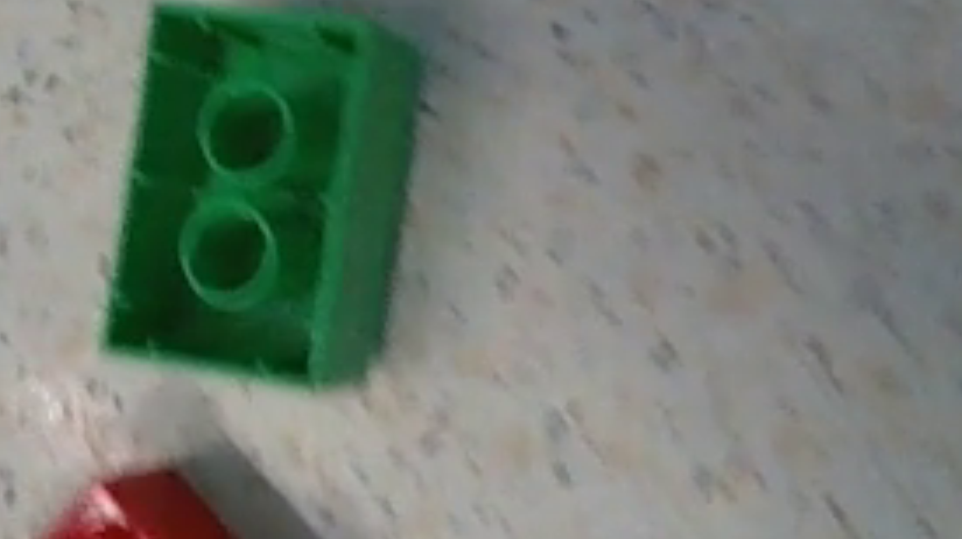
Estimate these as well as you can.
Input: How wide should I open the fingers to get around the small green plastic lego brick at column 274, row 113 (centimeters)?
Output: 3.6
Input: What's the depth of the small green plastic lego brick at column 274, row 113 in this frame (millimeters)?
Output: 183
